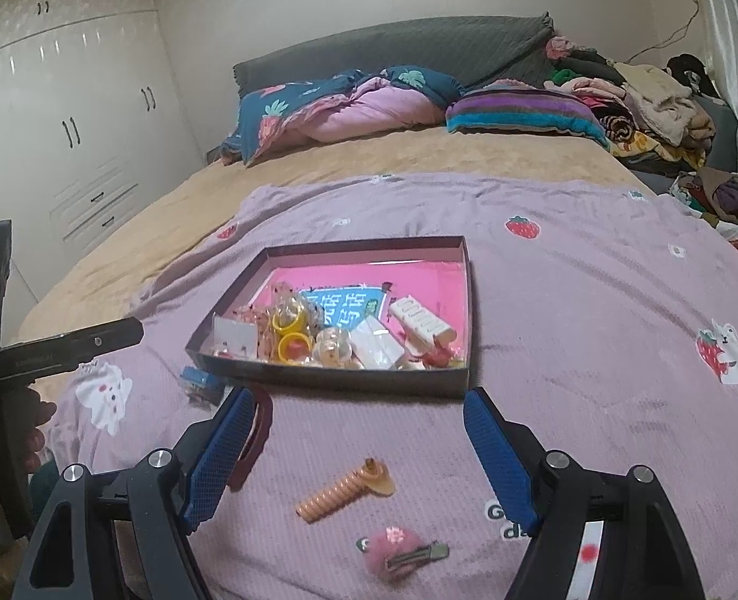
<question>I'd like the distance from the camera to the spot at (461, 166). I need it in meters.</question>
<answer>0.780 m</answer>
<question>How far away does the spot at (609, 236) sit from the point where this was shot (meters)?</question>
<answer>0.417 m</answer>
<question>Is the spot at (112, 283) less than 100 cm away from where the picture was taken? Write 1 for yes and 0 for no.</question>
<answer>1</answer>
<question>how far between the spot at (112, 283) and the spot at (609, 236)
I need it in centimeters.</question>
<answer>108.6 cm</answer>
